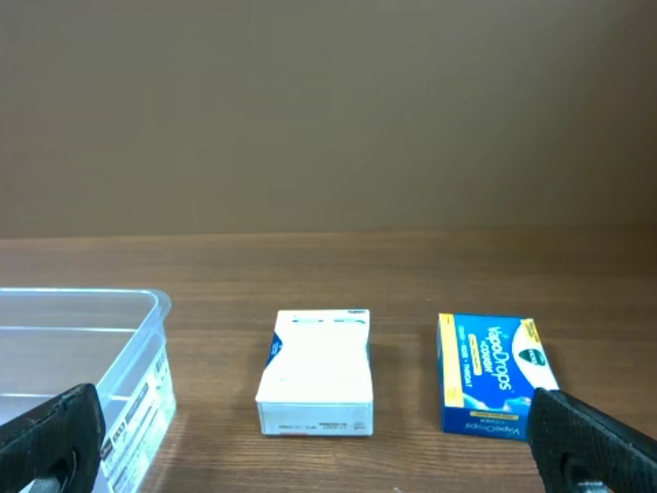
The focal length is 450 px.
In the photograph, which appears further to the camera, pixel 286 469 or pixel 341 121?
pixel 341 121

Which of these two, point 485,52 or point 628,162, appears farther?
point 628,162

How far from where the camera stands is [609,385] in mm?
350

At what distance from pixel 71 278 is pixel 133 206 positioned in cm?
13.6

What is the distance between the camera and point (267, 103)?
55.7 centimetres

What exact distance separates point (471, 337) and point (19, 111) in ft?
1.993

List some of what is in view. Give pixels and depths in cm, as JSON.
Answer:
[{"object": "blue-yellow box", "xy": [493, 373], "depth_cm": 32.6}, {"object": "white box", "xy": [319, 373], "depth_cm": 31.8}]

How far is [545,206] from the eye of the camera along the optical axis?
0.615 m

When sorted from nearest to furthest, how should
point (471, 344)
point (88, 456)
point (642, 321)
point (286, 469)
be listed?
point (88, 456), point (286, 469), point (471, 344), point (642, 321)

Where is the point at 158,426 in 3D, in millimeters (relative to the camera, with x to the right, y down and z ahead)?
(-117, 124, 304)

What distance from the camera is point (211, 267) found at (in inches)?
21.63

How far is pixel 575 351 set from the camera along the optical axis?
1.272 ft

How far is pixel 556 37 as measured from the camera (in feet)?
1.697

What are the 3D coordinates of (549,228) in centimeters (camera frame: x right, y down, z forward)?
(31.0, -2.6, 62.1)

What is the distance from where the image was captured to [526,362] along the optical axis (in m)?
0.332

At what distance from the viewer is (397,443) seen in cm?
30.8

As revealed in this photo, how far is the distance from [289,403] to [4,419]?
23.1 cm

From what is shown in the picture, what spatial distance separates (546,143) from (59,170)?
653 mm
